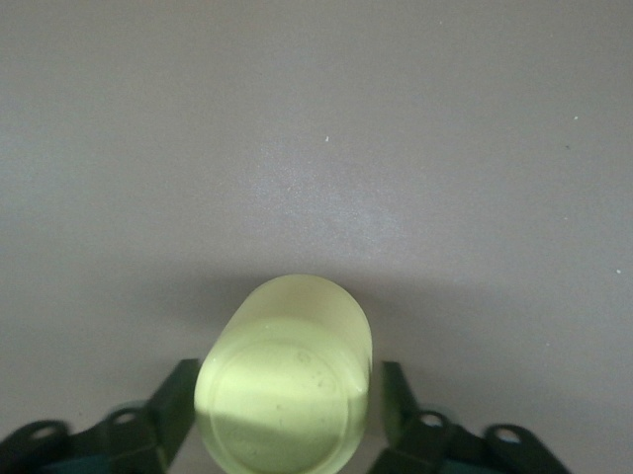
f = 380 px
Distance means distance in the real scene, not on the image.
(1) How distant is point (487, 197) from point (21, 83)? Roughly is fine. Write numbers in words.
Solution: Two hundred sixty-seven millimetres
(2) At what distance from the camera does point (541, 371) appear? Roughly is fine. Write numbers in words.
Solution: One hundred ninety-five millimetres
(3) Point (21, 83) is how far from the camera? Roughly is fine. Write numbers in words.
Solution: Two hundred sixteen millimetres
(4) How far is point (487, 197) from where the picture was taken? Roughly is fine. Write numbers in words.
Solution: Two hundred one millimetres
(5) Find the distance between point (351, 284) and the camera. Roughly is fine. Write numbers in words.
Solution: Two hundred two millimetres
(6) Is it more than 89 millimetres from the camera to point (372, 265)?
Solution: Yes
